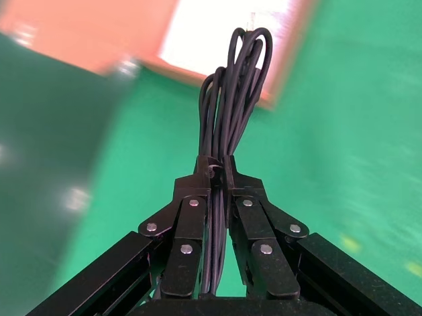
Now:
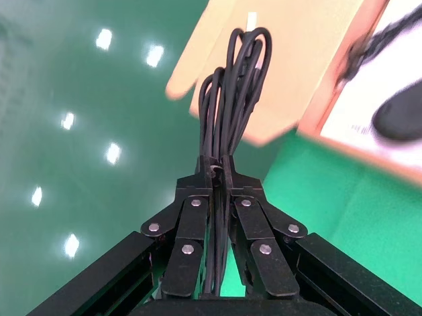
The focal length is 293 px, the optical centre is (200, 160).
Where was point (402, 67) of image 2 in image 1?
out of view
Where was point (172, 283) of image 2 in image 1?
on the gripper
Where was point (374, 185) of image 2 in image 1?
hidden
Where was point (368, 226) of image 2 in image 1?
hidden
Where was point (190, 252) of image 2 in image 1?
on the gripper
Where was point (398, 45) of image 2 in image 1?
out of view
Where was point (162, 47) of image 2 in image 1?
out of view
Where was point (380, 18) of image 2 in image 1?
out of view
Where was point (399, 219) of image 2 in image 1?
hidden
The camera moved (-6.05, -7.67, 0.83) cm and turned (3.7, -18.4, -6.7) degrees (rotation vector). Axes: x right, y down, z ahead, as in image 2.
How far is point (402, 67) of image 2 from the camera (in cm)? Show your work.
In image 1: out of view, so can't triangulate
Estimated depth ~ 34.8 cm
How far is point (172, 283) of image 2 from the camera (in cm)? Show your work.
In image 1: it moves with the camera, so can't triangulate
Estimated depth ~ 8.2 cm
